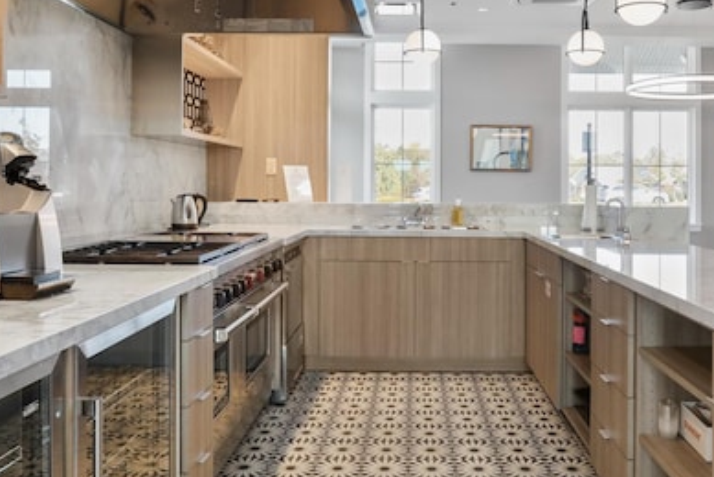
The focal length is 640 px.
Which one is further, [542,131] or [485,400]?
[542,131]

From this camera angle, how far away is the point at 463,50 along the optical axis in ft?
28.4

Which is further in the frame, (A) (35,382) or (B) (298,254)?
(B) (298,254)

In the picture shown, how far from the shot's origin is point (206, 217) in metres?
4.45

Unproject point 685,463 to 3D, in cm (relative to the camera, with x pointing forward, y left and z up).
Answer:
(185, -96, -65)

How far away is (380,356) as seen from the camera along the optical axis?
13.2ft

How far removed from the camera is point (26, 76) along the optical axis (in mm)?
2395

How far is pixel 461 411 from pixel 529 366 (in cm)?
78

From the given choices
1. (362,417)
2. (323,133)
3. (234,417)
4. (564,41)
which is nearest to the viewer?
(234,417)

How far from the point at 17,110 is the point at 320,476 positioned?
1.75 metres

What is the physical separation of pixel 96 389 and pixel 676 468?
1.55 metres

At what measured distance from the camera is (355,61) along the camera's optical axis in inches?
349

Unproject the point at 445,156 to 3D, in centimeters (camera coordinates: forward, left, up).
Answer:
(882, -124, 114)

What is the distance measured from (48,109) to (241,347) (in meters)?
1.18

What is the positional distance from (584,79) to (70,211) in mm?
7890

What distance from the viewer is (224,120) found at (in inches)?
178

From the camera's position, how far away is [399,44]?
8.73 m

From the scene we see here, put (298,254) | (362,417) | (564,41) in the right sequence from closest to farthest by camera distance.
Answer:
(362,417), (298,254), (564,41)

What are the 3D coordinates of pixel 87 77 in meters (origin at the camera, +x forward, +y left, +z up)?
(2.82, 1.14, 0.69)

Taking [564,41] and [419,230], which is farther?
[564,41]

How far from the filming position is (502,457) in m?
2.74

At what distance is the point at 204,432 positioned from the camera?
2218mm

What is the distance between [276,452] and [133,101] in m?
1.81
